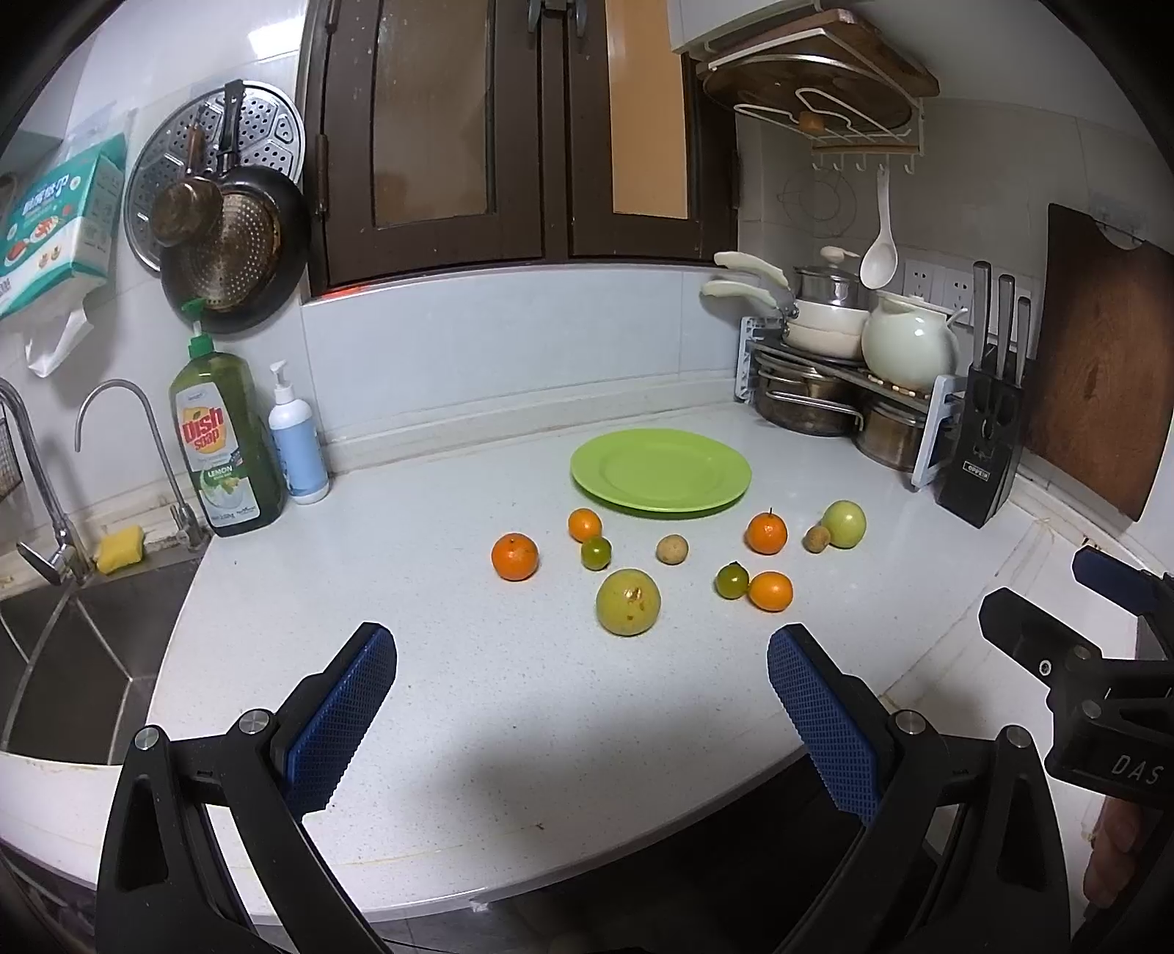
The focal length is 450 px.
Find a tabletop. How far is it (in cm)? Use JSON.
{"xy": [456, 683], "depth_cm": 29.1}
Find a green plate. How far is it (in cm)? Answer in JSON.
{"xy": [661, 470], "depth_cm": 55.9}
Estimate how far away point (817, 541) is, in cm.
40.1
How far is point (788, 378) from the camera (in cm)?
65.5
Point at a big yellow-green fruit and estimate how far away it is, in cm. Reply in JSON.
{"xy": [628, 602], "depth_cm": 31.1}
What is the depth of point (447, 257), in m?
0.584
